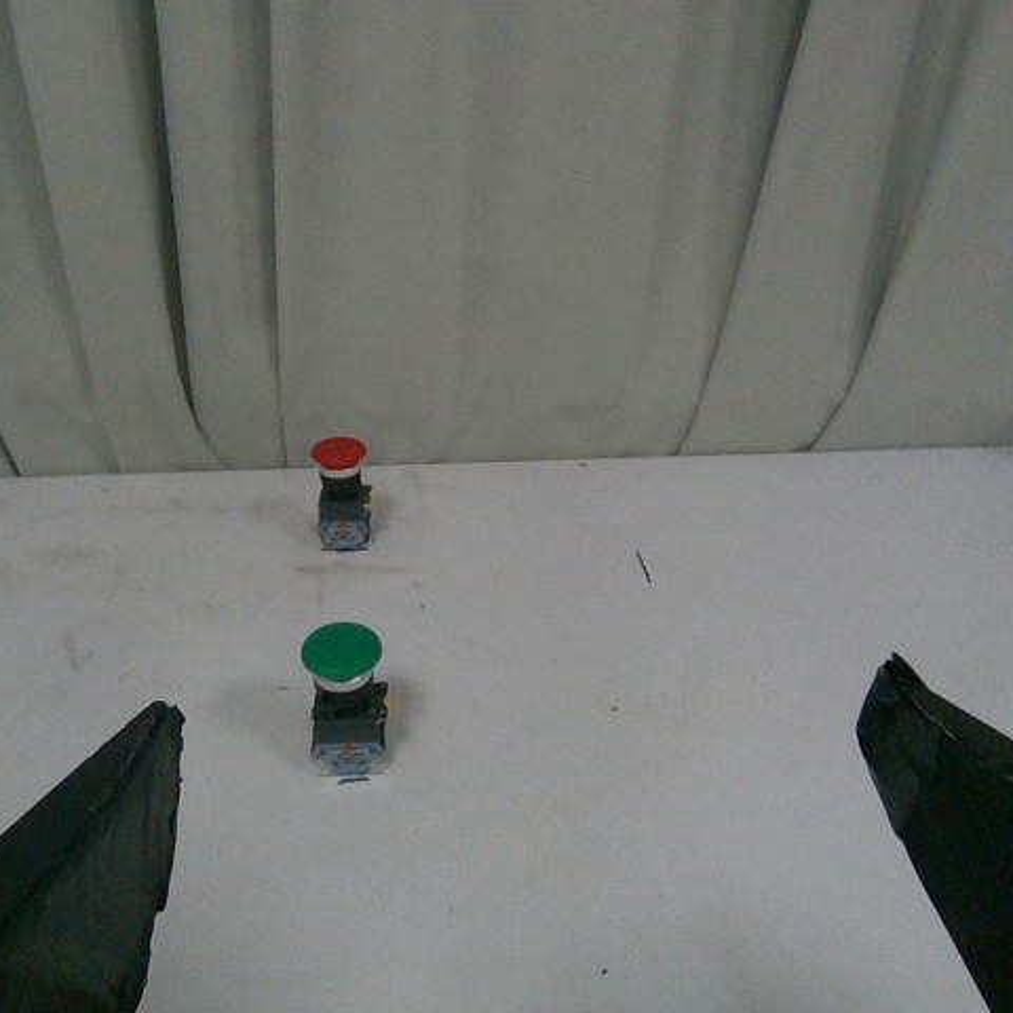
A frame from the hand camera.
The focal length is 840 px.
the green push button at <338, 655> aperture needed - 37 mm
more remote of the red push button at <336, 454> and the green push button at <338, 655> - The red push button
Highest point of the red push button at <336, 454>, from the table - 75 mm
